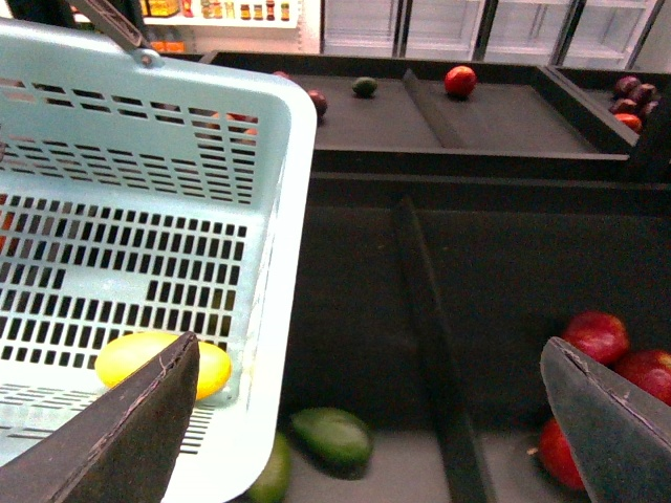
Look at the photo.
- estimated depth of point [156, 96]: 32 cm
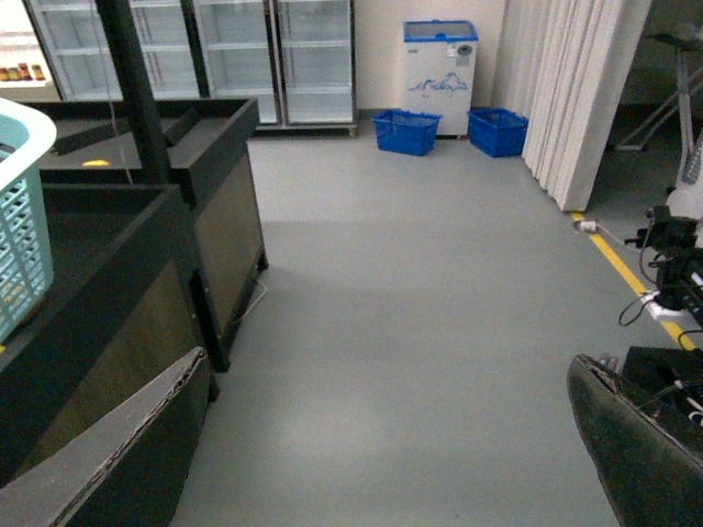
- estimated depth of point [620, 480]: 8 cm
